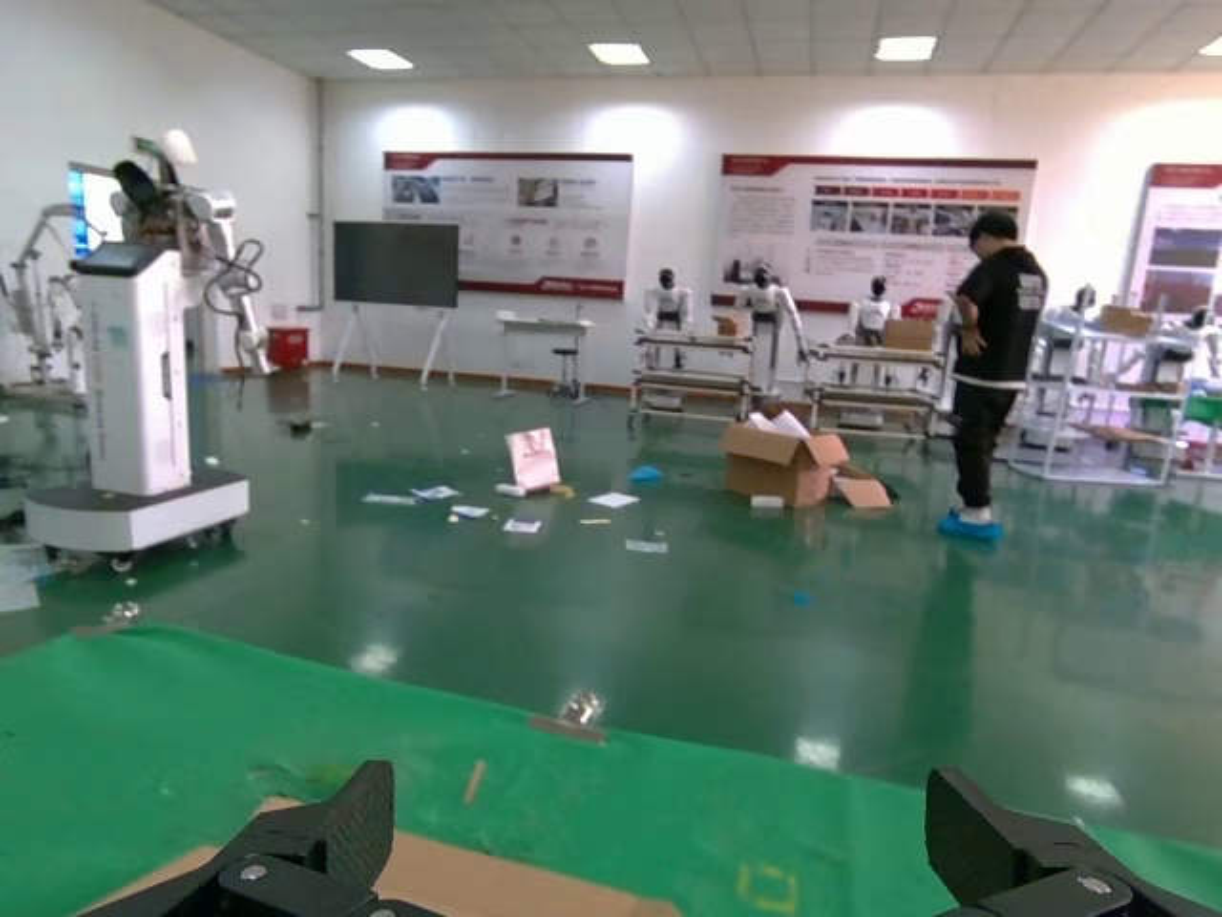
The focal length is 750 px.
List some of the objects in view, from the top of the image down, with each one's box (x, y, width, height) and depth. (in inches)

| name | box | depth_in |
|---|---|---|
| white humanoid robot | [25, 134, 244, 437] | 113.9 |
| black display screen | [334, 222, 124, 86] | 303.2 |
| white humanoid robot | [735, 266, 73, 131] | 273.6 |
| white humanoid robot | [643, 267, 52, 104] | 281.7 |
| white humanoid robot | [850, 277, 44, 69] | 273.4 |
| white desk | [495, 309, 101, 88] | 300.6 |
| metal shelf rack | [1008, 315, 182, 172] | 258.7 |
| flat brown cardboard | [882, 319, 52, 33] | 270.3 |
| red box | [267, 327, 42, 42] | 302.1 |
| metal shelf rack | [628, 331, 128, 99] | 268.4 |
| metal shelf rack | [804, 344, 143, 99] | 276.7 |
| black stool | [550, 348, 32, 53] | 303.3 |
| open cardboard box | [722, 422, 170, 86] | 167.8 |
| pink paper bag | [506, 428, 55, 63] | 168.7 |

